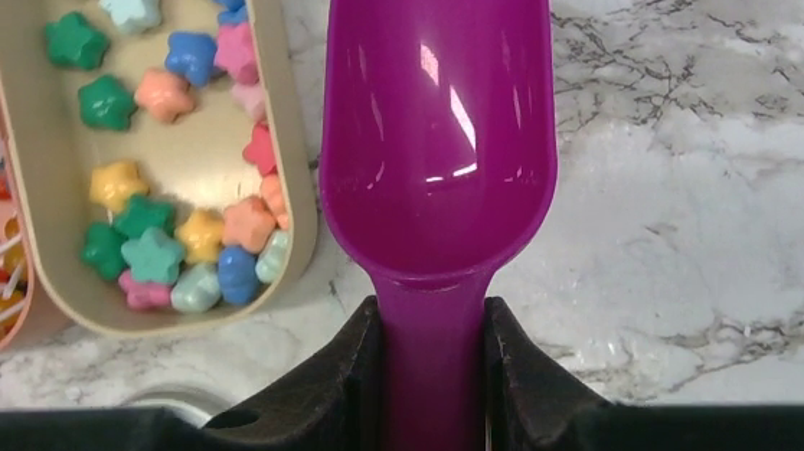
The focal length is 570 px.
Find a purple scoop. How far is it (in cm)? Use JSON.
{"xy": [440, 153], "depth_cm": 15.4}
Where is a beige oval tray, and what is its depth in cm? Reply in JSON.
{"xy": [190, 160], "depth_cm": 24.5}
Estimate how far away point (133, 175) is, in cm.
23.9
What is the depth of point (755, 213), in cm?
24.8
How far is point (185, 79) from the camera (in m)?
0.24
